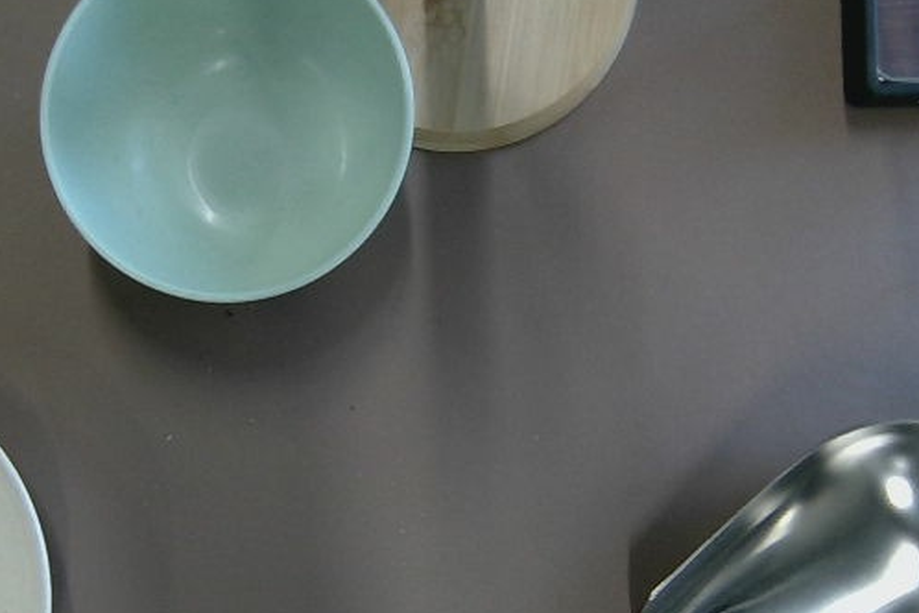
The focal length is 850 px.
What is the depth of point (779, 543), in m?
0.328
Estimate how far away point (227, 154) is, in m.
0.352
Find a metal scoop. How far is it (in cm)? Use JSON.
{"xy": [822, 604], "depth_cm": 33.0}
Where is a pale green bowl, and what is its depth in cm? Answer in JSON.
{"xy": [226, 98], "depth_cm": 35.0}
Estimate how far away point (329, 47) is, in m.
0.328
